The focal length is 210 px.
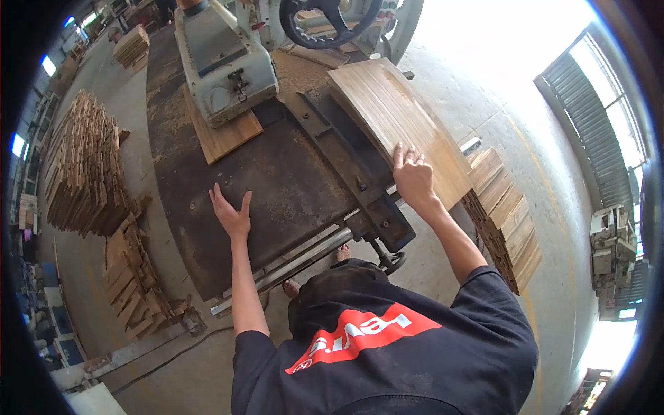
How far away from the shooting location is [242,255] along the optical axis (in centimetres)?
50.3

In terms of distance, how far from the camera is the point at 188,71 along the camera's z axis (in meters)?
0.42

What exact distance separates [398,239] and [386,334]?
37.0cm

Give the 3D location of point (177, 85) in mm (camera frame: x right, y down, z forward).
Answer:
(-704, -577, 651)

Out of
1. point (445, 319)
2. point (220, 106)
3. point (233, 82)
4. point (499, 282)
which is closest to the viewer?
point (445, 319)

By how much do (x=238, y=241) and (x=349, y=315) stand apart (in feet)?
1.15

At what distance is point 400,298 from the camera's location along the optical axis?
0.34 meters

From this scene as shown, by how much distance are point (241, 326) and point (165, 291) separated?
136.0 cm

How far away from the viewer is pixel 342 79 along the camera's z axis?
1.740 ft

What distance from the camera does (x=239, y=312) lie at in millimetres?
389

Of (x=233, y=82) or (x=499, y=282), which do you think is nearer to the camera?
(x=499, y=282)

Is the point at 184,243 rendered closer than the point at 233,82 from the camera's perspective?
No

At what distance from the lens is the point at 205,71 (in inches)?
15.78

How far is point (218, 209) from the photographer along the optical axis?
0.53m

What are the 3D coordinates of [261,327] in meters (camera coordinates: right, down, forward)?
(-0.145, 0.243, 0.380)

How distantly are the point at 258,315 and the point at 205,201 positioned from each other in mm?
396

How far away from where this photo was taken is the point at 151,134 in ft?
2.00

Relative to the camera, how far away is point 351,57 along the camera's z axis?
0.74m

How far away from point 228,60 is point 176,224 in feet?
1.72

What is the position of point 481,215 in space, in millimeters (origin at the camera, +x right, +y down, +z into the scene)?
(1118, 28, 1288)

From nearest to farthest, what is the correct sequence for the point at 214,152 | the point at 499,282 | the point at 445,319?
1. the point at 445,319
2. the point at 499,282
3. the point at 214,152

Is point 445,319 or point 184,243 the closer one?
point 445,319

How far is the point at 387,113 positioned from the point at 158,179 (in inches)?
31.67
